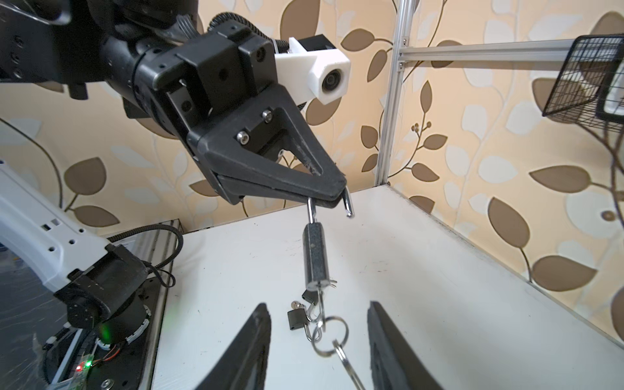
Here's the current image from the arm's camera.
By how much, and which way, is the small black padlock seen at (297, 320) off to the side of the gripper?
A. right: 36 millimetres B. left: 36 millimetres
B. left: 36 millimetres
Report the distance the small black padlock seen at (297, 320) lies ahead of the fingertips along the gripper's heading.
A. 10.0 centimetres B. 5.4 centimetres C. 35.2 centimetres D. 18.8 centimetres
D. 18.8 centimetres
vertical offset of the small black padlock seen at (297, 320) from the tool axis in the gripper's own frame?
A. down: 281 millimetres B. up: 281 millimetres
A. down: 281 millimetres
